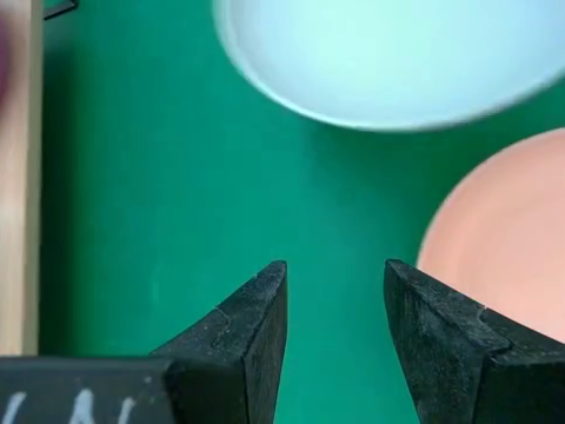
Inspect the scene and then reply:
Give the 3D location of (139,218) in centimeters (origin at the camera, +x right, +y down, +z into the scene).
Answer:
(-11.3, 0.5, 30.9)

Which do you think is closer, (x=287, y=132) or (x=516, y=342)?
(x=516, y=342)

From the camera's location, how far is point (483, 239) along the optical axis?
0.744ft

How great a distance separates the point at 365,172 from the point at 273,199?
0.223ft

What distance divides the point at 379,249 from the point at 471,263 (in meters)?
0.056

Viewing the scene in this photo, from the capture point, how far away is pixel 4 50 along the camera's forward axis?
0.310 meters

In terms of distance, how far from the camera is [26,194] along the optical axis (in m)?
0.290

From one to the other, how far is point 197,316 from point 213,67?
0.197 metres

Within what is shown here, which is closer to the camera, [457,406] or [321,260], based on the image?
[457,406]

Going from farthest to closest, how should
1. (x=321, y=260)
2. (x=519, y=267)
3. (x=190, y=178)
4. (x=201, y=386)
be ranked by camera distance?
1. (x=190, y=178)
2. (x=321, y=260)
3. (x=519, y=267)
4. (x=201, y=386)

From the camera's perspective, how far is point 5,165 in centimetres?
29.7

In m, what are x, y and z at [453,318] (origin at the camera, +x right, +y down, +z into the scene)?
(0.031, 0.020, 0.068)

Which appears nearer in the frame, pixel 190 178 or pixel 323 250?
pixel 323 250

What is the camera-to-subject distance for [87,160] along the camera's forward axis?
1.098 ft

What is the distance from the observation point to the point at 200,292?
28.1 cm

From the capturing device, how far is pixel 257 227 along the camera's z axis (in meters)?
0.277

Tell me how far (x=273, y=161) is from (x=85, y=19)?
0.245m

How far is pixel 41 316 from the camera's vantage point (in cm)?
31.8

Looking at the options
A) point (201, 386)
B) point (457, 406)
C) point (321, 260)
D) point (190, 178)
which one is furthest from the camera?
point (190, 178)

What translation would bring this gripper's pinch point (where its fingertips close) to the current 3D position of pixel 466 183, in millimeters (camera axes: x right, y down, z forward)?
(96, -38, 117)

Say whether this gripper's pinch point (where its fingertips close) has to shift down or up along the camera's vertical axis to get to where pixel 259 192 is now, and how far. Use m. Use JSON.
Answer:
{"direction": "up", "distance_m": 0.034}

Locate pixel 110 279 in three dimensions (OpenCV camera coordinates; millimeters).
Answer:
(-136, 53, 306)

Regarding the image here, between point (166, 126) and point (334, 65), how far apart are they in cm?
14.7

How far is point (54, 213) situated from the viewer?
0.334 meters

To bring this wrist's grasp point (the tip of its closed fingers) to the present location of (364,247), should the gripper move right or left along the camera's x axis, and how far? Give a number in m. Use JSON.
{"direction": "right", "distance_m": 0.039}

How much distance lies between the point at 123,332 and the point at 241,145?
0.553 ft

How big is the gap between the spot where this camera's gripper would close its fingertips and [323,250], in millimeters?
152
